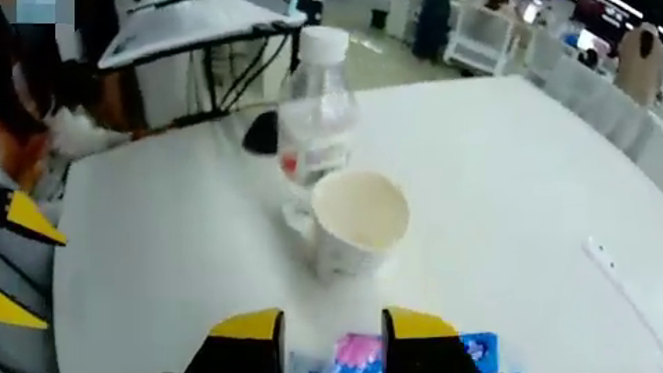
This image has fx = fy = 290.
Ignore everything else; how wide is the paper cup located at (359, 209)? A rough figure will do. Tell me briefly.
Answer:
A gripper closing on the paper cup located at (359, 209) needs an opening of about 60mm.
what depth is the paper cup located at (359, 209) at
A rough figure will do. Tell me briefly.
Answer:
The range from the camera to the paper cup located at (359, 209) is 203mm.
